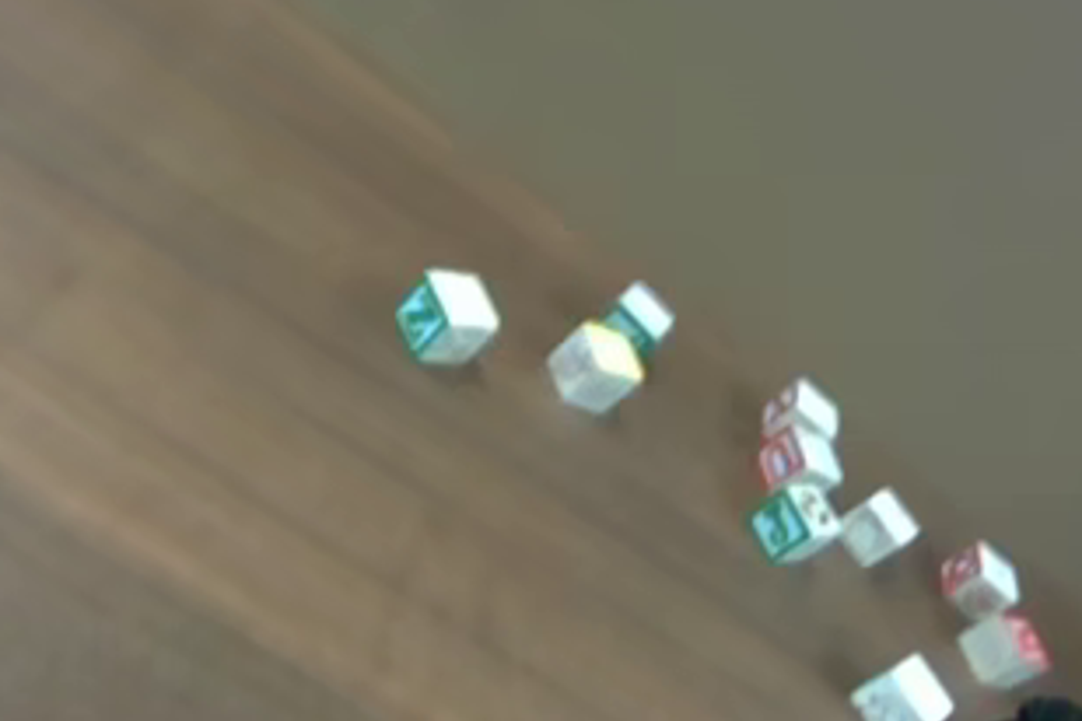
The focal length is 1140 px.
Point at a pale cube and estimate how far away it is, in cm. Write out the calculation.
Position in the image: (446, 316)
Edge pixels: (412, 352), (481, 283)
Span in pixels = √((481 − 412)² + (352 − 283)²) = 98 px
Real span ≈ 4.4 cm
Distance from the camera = focal length × real span ÷ span in pixels = 1140 × 4.4 ÷ 98 = 51.2 cm
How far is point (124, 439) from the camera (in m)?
0.379
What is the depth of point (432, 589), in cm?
42.2
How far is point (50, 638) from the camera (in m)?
0.319
